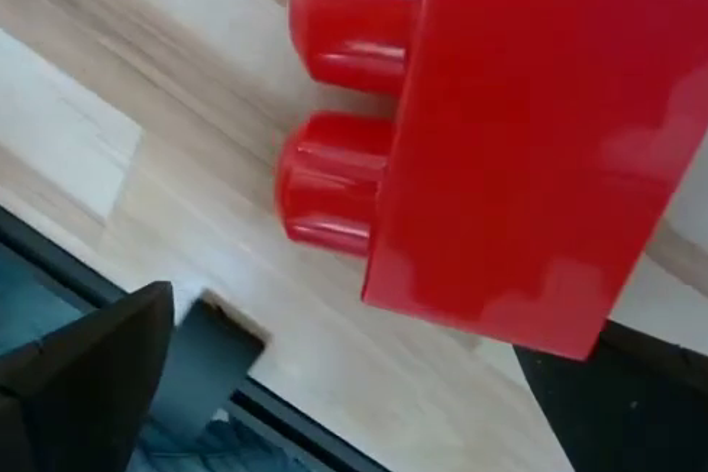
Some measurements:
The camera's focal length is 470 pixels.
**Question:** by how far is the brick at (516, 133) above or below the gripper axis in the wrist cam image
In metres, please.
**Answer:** 0.045 m up in the tool frame.

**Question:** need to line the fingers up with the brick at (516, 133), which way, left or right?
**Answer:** Going by the photo, right.

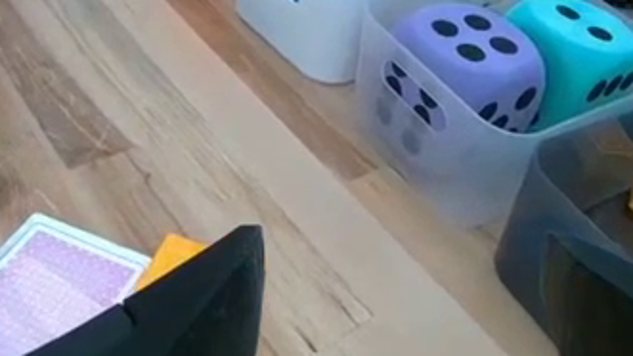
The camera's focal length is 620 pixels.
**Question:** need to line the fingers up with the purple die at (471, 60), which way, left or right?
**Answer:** Going by the photo, right.

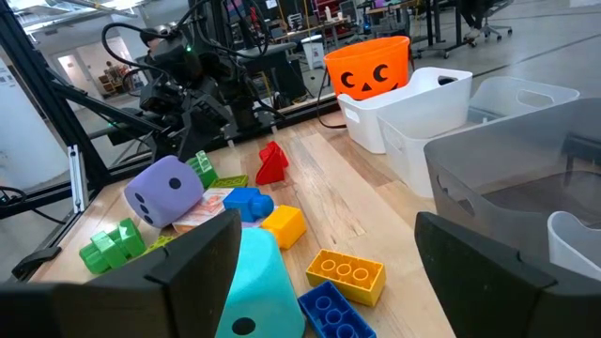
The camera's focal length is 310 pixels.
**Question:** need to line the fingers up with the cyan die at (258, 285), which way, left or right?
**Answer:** Going by the photo, left.

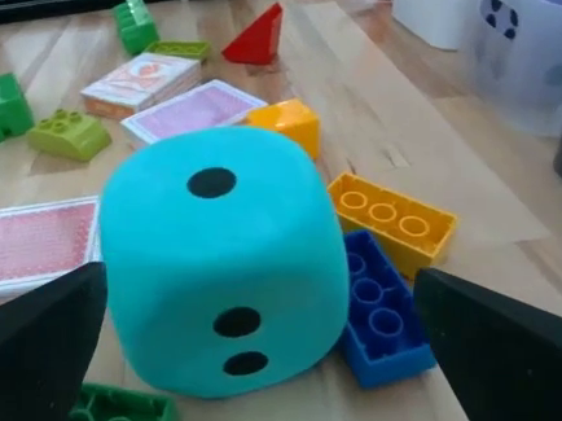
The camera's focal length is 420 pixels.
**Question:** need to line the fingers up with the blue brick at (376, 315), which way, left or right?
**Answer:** Going by the photo, right.

